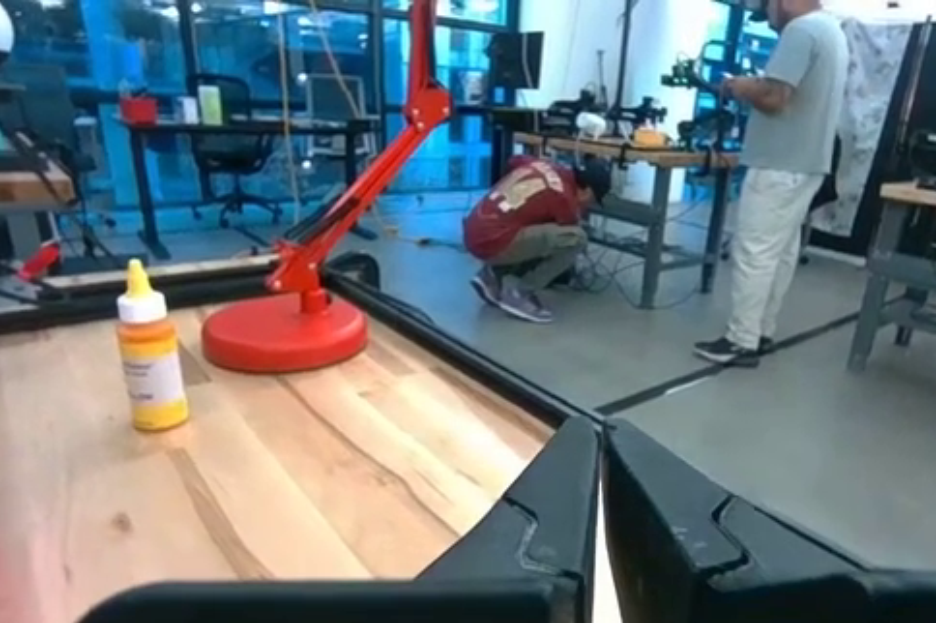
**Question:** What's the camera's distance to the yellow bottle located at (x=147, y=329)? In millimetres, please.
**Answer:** 424 mm

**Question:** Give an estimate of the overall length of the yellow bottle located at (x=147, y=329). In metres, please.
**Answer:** 0.120 m

